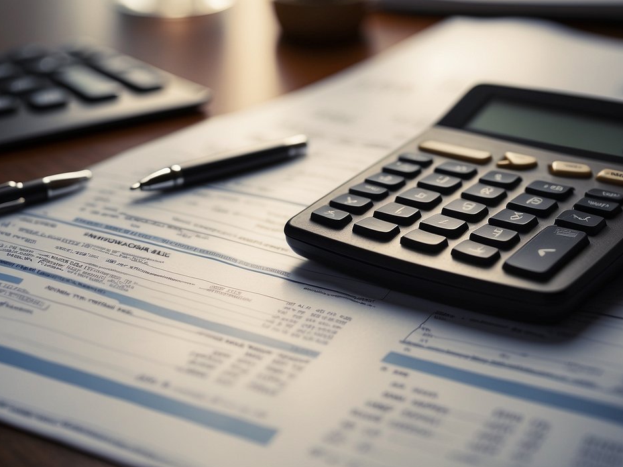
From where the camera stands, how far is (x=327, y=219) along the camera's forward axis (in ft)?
1.20

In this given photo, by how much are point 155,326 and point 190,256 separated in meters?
0.06

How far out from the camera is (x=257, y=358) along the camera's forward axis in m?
0.31

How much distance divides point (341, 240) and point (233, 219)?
91 millimetres

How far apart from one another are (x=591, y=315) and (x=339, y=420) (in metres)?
0.12

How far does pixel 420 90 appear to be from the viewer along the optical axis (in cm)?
65

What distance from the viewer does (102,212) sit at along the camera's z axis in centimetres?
43

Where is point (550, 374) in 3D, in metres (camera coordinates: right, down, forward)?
(0.09, 0.05, 0.30)

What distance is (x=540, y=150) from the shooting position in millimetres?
433

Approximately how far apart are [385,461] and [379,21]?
0.69 m

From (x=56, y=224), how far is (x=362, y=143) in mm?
218

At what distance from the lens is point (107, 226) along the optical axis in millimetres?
415

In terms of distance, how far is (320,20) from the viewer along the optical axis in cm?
77

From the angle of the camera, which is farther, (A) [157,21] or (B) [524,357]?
(A) [157,21]

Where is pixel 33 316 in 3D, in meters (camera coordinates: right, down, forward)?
(-0.12, 0.04, 0.33)

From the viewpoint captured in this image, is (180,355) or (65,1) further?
(65,1)

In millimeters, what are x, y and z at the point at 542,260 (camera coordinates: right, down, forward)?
(94, 11, 322)

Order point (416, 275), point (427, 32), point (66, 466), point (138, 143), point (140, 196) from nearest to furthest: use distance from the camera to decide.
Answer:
point (66, 466) < point (416, 275) < point (140, 196) < point (138, 143) < point (427, 32)

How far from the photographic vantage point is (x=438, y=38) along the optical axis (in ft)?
2.57

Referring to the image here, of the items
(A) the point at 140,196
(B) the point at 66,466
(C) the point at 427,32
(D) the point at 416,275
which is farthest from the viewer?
(C) the point at 427,32

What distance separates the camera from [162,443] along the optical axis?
0.86ft

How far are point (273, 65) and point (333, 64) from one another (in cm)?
6

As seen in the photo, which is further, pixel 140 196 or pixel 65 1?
pixel 65 1
